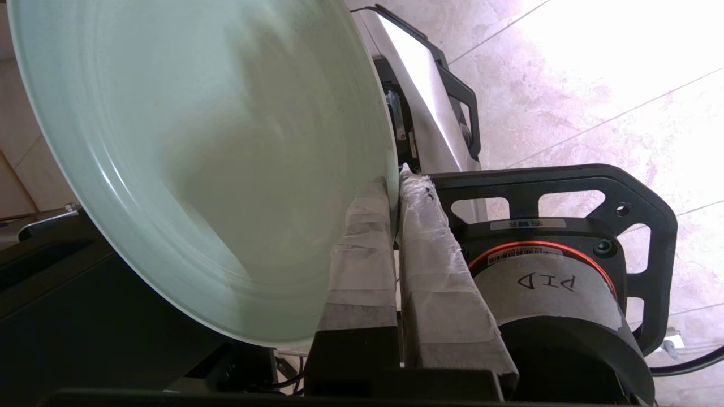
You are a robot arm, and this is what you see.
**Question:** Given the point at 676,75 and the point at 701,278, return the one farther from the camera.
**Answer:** The point at 701,278.

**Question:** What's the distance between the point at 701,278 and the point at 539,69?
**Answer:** 0.795 m.

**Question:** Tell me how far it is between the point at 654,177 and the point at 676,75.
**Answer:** 0.262 m.

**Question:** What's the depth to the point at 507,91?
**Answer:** 0.953 m.

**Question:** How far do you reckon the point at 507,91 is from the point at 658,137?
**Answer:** 0.390 m.

